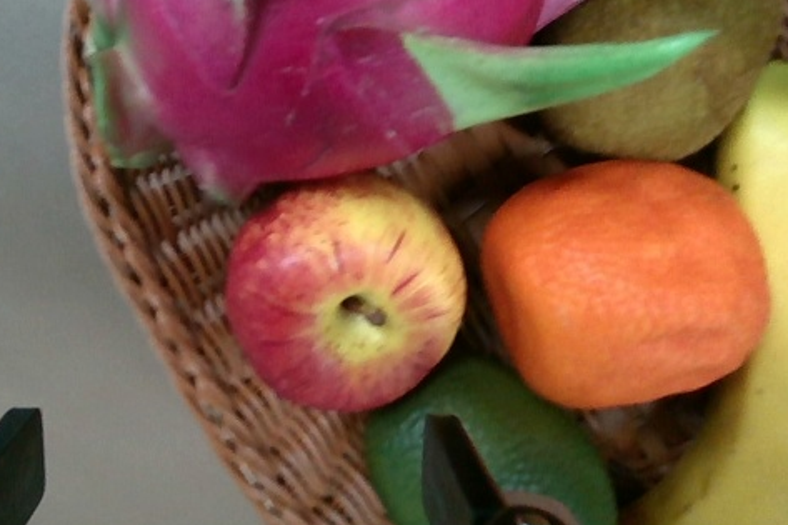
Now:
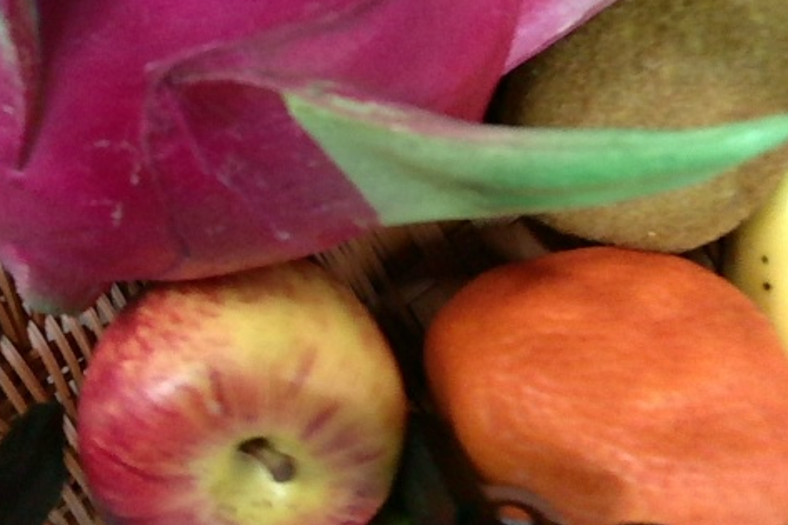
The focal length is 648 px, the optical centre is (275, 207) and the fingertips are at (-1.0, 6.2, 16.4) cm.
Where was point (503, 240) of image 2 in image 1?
[538, 166]
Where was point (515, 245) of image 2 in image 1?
[547, 167]
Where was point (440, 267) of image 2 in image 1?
[489, 190]
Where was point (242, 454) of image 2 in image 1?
[344, 309]
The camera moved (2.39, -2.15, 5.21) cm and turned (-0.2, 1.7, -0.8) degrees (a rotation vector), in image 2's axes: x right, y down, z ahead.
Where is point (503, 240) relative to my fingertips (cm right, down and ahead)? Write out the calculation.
In image 1: (538, 166)
Lens distortion: small
With the camera's turn undone = (538, 166) rotated by (0.2, -1.7, 0.8) degrees = (516, 168)
Disparity in y = 168 - 240 = -72 px
Pixels from centre = 168 - 207 = -39 px
Depth = (focal length * move down - pixels from centre * move ahead) / disparity = (648 * (-2.15) - (-39) * 5.21) / (-72) = (-1393.2 - (-203.19)) / (-72) = -1190.01 / (-72) = 16.5 cm
Right of the camera = (x - centre x) * depth / focal length = (503 - 275) * 16.5 / 648 = 5.8 cm
Down from the camera = (y - centre y) * depth / focal length = (240 - 207) * 16.5 / 648 = 0.8 cm
Offset = (right, down, depth) - fingertips = (5.8, 0.8, 16.5) - (-1.0, 6.2, 16.4) = (6.8, -5.4, 0.1) cm
Between the fingers? no
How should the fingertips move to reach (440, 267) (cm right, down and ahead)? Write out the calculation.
In image 1: (489, 190)
Lens distortion: small
With the camera's turn undone = (489, 190) rotated by (0.2, -1.7, 0.8) degrees = (468, 191)
Disparity in y = 191 - 267 = -76 px
Pixels from centre = 191 - 207 = -16 px
Depth = (focal length * move down - pixels from centre * move ahead) / disparity = (648 * (-2.15) - (-16) * 5.21) / (-76) = (-1393.2 - (-83.36)) / (-76) = -1309.84 / (-76) = 17.2 cm
Right of the camera = (x - centre x) * depth / focal length = (440 - 275) * 17.2 / 648 = 4.4 cm
Down from the camera = (y - centre y) * depth / focal length = (267 - 207) * 17.2 / 648 = 1.6 cm
Offset = (right, down, depth) - fingertips = (4.4, 1.6, 17.2) - (-1.0, 6.2, 16.4) = (5.4, -4.6, 0.8) cm
Between the fingers? no
